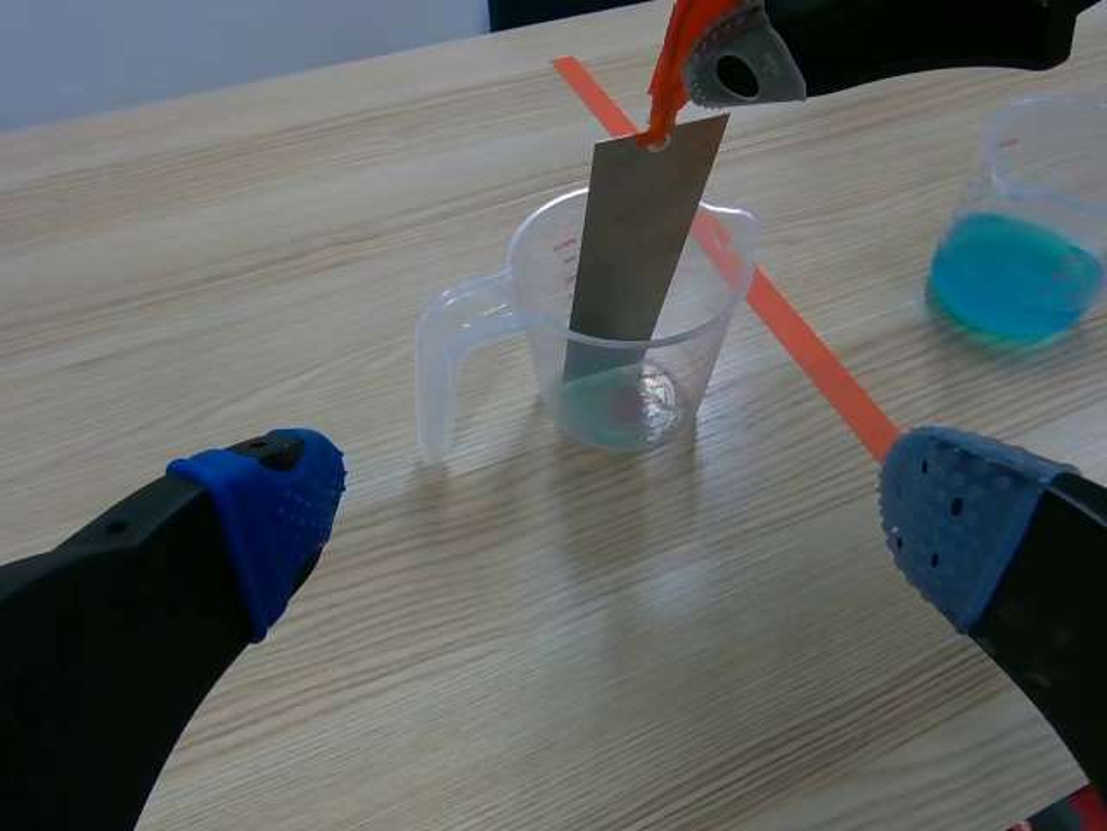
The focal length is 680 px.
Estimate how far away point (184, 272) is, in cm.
37.9
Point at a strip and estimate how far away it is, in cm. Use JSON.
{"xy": [813, 355], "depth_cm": 34.1}
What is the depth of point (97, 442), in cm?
31.5
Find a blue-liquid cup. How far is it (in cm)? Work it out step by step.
Location: (1016, 272)
Opposite edges: (1009, 335), (1043, 97)
Size in the image = sqrt((1043 - 1009)**2 + (335 - 97)**2) = 240 px
Real size ~ 11.1 cm
Distance = focal length * real size / size in the image = 680 * 11.1 / 240 = 31.4 cm
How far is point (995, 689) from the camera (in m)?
0.249
